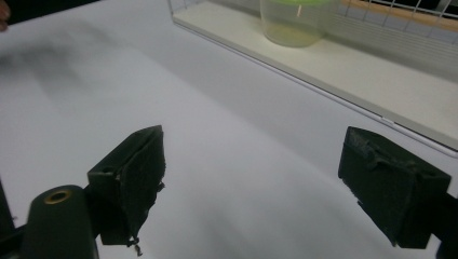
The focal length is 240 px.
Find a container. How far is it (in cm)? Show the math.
Position in the image: (295, 18)
Edges: (263, 23), (327, 23)
Apparent span = 327 - 263 = 64 px
Physical span ~ 7.4 cm
Distance from the camera = focal length * physical span / apparent span = 240 * 7.4 / 64 = 27.8 cm
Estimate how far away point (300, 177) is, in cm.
18.0
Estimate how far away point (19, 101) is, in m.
0.264
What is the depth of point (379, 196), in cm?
7.5
